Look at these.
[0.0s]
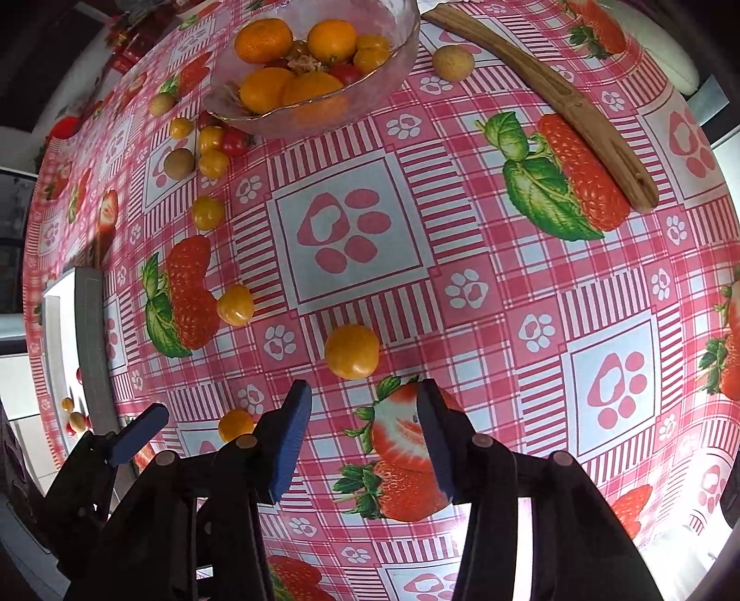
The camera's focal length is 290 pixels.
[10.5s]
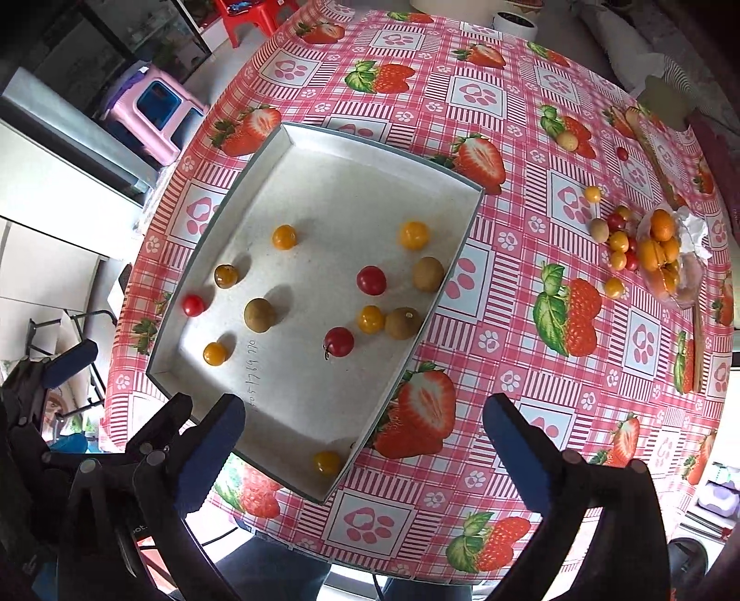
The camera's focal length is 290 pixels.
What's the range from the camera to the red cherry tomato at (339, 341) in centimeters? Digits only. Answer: 21.4
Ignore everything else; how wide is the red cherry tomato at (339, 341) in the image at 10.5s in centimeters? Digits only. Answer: 2.4
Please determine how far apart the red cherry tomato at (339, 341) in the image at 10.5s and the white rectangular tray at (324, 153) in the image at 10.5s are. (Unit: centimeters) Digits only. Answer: 19.4
